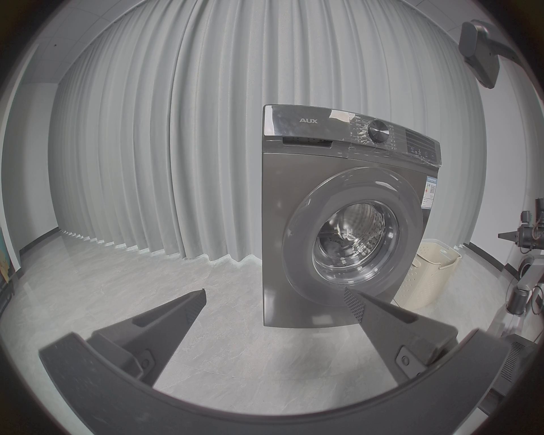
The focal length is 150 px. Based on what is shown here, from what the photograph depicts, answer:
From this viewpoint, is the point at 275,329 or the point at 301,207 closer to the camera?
the point at 301,207

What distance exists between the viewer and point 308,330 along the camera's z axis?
0.563 meters

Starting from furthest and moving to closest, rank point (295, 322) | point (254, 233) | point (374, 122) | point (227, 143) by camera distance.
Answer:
point (254, 233), point (227, 143), point (295, 322), point (374, 122)

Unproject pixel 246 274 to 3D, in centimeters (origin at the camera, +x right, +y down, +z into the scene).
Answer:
(-16.4, 38.5, 94.2)

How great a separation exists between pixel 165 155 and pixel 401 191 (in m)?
1.205

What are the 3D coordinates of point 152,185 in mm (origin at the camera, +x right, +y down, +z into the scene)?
(-827, -219, 845)

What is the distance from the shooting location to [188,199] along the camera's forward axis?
3.043 feet

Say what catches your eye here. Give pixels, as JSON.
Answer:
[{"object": "machine", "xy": [346, 215]}]

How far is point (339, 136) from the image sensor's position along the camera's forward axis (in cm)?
30.4

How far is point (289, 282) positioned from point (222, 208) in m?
0.693

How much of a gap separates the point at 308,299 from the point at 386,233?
1.204 ft

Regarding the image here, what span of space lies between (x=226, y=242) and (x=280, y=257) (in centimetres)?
73.1

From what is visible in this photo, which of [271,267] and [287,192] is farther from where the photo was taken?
[271,267]

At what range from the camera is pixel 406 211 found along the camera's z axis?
369mm

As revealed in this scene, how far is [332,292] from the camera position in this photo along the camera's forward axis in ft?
1.578

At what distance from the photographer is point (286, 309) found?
518 mm

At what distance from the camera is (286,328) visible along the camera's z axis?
580 mm

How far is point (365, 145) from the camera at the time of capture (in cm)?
30.7
